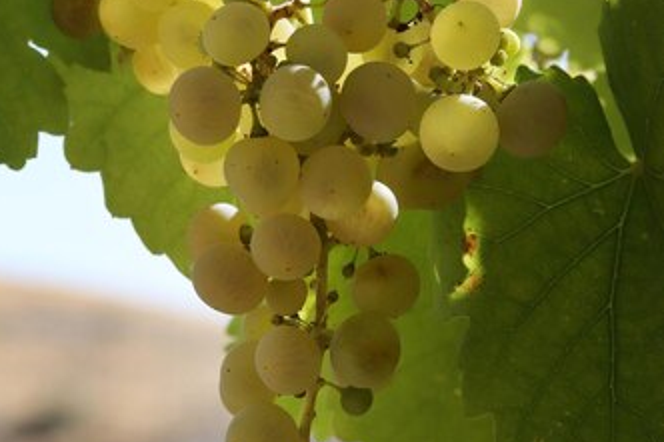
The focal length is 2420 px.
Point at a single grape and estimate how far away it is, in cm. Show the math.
Location: (459, 133)
Endpoints: (421, 123), (497, 143)
Span in pixels = sqrt((497 - 421)^2 + (143 - 123)^2) = 79 px
Real span: about 1.6 cm
Distance = focal length * real span / span in pixels = 2420 * 1.6 / 79 = 49.0 cm
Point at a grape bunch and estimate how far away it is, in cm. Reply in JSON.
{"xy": [309, 153], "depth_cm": 50.0}
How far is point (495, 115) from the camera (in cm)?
50.1
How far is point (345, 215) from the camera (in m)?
0.49
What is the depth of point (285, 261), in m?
0.49
